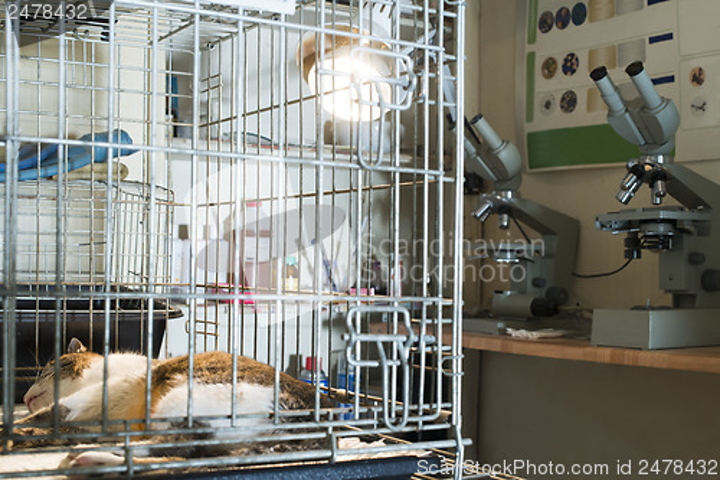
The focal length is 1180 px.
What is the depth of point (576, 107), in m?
2.440
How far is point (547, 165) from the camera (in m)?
2.494
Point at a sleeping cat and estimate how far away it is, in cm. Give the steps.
Pixel: (160, 397)
Opposite edges: (25, 400), (324, 397)
Apparent size = sqrt((324 - 25)**2 + (400 - 397)**2) = 299 px
True size ~ 35.5 cm
Distance from the camera = focal length * true size / apparent size = 1180 * 35.5 / 299 = 140.1 cm
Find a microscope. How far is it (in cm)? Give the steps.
Pixel: (526, 254)
Opposite edges: (480, 116), (543, 326)
Apparent size = sqrt((543 - 480)**2 + (326 - 116)**2) = 219 px
True size ~ 42.6 cm
Distance from the camera = focal length * true size / apparent size = 1180 * 42.6 / 219 = 229.5 cm
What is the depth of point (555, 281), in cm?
234.7
